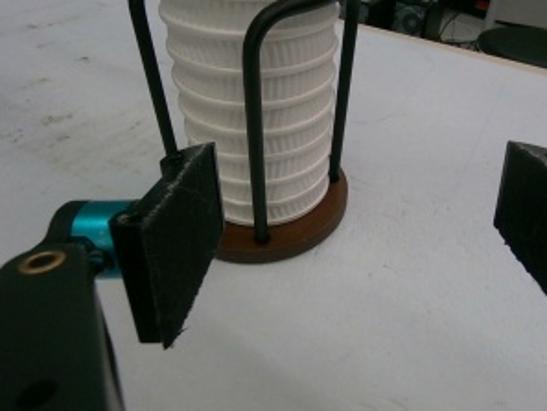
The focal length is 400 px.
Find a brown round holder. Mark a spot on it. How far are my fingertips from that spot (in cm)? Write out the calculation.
Where the fingertips would meet: at (359, 212), depth ≈ 11.2 cm
Brown round holder: at (297, 236), depth ≈ 20.9 cm
Forward = object depth − fingertip depth = 20.9 − 11.2 = 9.7 cm
Right of the fingertips ≈ -2.5 cm
Down from the fingertips ≈ 1.8 cm
Straight-line distance = √(forward² + right² + down²) = √(9.7² + (-2.5)² + 1.8²) = 10.2 cm
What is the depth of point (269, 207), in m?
0.204
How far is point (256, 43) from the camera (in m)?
0.137
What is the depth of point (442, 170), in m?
0.278
